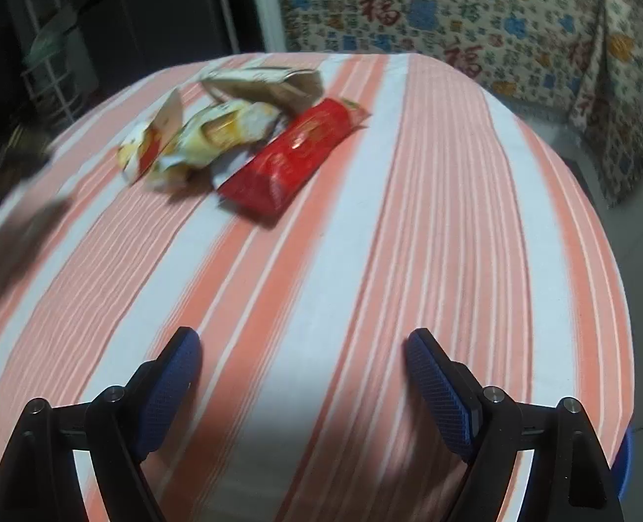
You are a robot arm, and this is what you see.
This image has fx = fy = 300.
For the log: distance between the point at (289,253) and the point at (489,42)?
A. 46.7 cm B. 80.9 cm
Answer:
B.
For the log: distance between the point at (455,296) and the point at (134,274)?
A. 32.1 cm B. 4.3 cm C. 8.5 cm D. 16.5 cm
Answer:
D.
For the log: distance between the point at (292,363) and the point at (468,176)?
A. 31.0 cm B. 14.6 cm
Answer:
B.
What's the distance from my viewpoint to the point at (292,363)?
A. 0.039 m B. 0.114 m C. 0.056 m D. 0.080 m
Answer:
B.
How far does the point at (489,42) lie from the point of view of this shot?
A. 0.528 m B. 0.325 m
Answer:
A.
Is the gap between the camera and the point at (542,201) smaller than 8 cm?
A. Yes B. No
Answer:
B.
